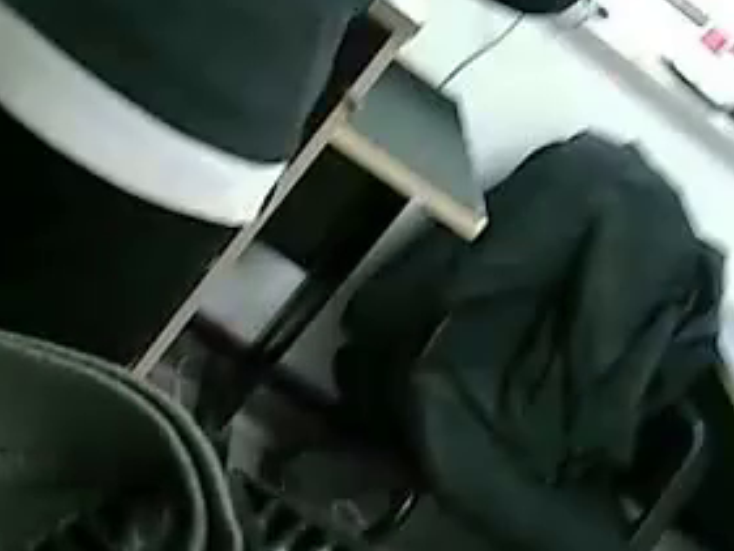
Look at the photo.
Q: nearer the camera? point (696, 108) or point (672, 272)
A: point (672, 272)
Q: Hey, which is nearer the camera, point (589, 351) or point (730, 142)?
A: point (589, 351)
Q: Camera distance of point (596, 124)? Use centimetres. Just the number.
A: 239
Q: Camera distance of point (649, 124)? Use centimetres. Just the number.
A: 238
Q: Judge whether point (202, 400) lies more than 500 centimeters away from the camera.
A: No
